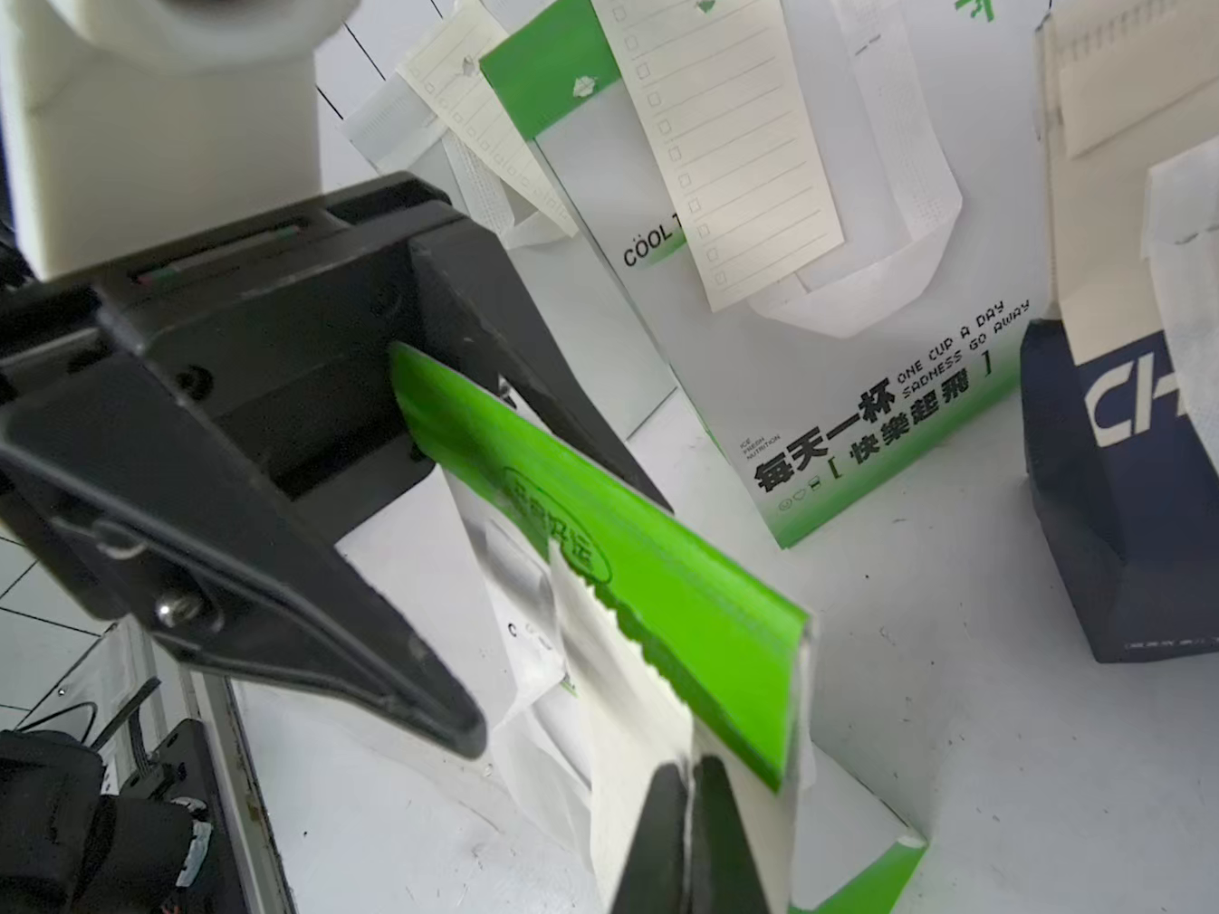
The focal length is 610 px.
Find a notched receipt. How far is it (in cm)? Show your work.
Pixel: (688, 7)
Edge pixels: (645, 134), (796, 75)
Size in pixels = √((796 − 645)² + (134 − 75)²) = 162 px
Real size ≈ 6.8 cm
Depth = focal length × real size / size in pixels = 610 × 6.8 / 162 = 25.6 cm
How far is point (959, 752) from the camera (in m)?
0.282
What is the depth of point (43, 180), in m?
0.105
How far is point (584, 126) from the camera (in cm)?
24.2
